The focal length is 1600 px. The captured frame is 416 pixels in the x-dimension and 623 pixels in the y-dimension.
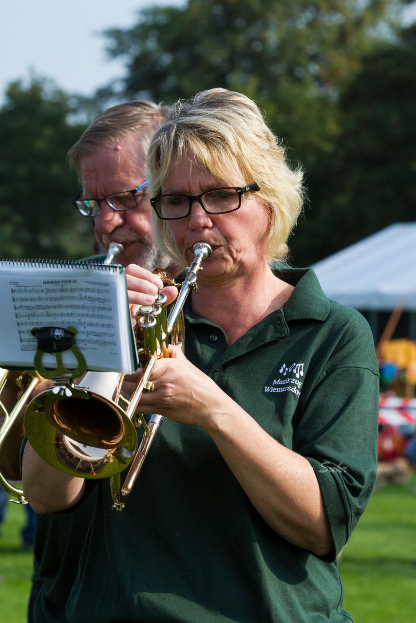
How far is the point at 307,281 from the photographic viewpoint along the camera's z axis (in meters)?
5.03

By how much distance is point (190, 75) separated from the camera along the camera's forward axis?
64562mm

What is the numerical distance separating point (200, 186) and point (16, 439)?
4.89 ft

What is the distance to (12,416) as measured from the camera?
548 centimetres

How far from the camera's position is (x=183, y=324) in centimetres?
484

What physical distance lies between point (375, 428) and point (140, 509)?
2.24 feet

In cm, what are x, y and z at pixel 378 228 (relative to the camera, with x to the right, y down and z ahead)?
(580, -282, 5444)

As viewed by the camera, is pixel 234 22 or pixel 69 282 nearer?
pixel 69 282

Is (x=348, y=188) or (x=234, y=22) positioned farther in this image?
(x=234, y=22)

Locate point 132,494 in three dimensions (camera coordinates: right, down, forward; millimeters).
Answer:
(-208, 505, 4426)

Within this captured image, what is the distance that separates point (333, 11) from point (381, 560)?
5842cm

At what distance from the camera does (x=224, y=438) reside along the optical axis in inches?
157

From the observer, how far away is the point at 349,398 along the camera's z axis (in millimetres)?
4371

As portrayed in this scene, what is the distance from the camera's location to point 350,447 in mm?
4254

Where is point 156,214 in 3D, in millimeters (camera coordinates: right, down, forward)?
(-159, -302, 4973)

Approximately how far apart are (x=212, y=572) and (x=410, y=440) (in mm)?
19963

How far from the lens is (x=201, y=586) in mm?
4164

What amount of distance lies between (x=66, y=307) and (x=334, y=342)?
47.8 inches

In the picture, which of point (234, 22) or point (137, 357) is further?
point (234, 22)

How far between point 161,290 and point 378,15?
69.0 metres

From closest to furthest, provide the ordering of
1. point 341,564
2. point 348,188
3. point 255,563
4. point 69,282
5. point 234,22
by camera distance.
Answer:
point 69,282, point 255,563, point 341,564, point 348,188, point 234,22

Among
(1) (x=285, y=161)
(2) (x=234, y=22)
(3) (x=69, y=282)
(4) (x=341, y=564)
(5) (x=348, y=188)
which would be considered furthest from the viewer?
(2) (x=234, y=22)

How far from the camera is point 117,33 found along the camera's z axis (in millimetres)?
73687
